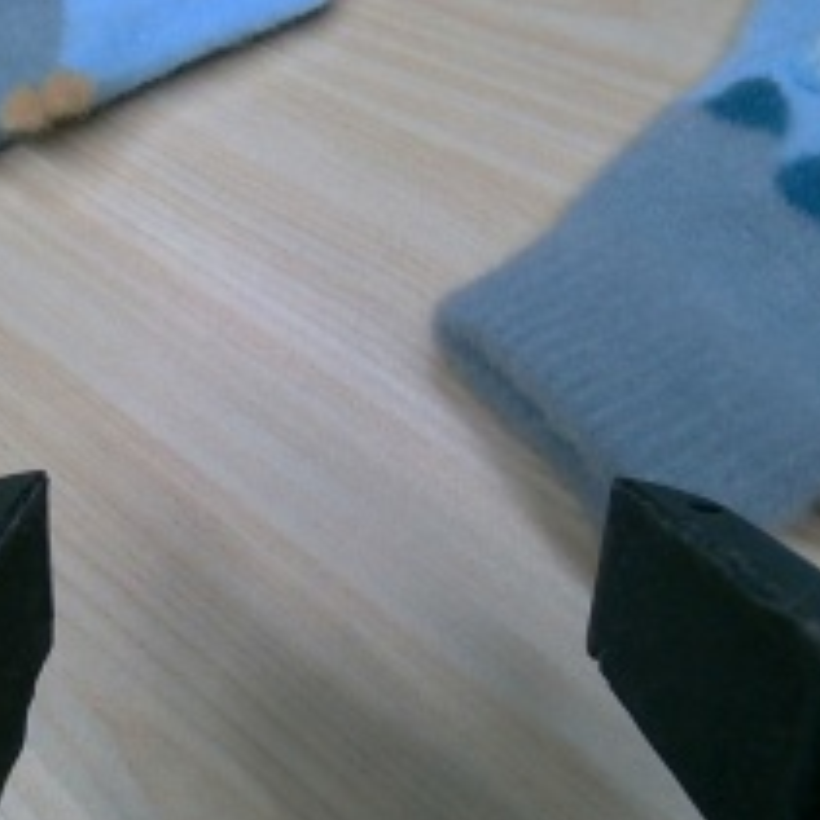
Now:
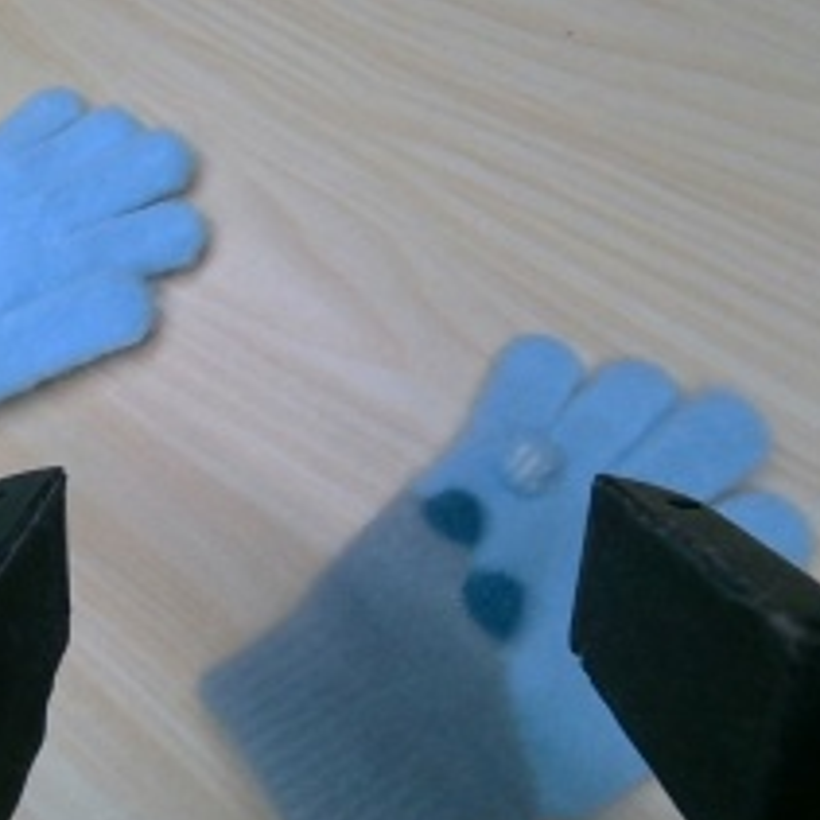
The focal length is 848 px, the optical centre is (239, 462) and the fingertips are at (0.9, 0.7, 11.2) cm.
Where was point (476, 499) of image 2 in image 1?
[777, 88]
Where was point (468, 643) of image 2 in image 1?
[791, 237]
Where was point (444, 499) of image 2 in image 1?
[738, 89]
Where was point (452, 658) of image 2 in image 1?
[768, 264]
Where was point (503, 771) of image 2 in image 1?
out of view
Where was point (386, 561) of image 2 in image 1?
[666, 166]
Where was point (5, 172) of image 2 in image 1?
out of view
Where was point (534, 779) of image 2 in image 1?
out of view
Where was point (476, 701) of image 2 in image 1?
[808, 307]
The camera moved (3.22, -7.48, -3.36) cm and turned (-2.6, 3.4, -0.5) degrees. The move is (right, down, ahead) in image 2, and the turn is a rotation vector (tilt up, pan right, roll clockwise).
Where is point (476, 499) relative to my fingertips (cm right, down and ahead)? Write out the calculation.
In image 1: (777, 88)
Lens distortion: small
Corrected for the turn = (777, 88) rotated by (2.6, -3.4, 0.5) degrees = (722, 60)
Shift in y = 60 - 499 = -439 px
Pixels from centre = 60 - 462 = -402 px
Depth = (focal length * move down - pixels from centre * move ahead) / shift = (848 * (-7.48) - (-402) * (-3.36)) / (-439) = (-6343.04 - 1350.72) / (-439) = -7693.76 / (-439) = 17.5 cm
Right of the camera = (x - centre x) * depth / focal length = (476 - 239) * 17.5 / 848 = 4.9 cm
Down from the camera = (y - centre y) * depth / focal length = (499 - 462) * 17.5 / 848 = 0.8 cm
Offset = (right, down, depth) - fingertips = (4.9, 0.8, 17.5) - (0.9, 0.7, 11.2) = (4.0, 0.1, 6.3) cm
Would the fingertips close on that exact spot? no
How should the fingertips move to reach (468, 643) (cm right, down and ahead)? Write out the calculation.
In image 1: (791, 237)
Lens distortion: small
Corrected for the turn = (791, 237) rotated by (2.6, -3.4, 0.5) degrees = (730, 209)
Shift in y = 209 - 643 = -434 px
Pixels from centre = 209 - 462 = -253 px
Depth = (focal length * move down - pixels from centre * move ahead) / shift = (848 * (-7.48) - (-253) * (-3.36)) / (-434) = (-6343.04 - 850.08) / (-434) = -7193.12 / (-434) = 16.6 cm
Right of the camera = (x - centre x) * depth / focal length = (468 - 239) * 16.6 / 848 = 4.5 cm
Down from the camera = (y - centre y) * depth / focal length = (643 - 462) * 16.6 / 848 = 3.5 cm
Offset = (right, down, depth) - fingertips = (4.5, 3.5, 16.6) - (0.9, 0.7, 11.2) = (3.6, 2.8, 5.4) cm
Would the fingertips close on that exact spot? no
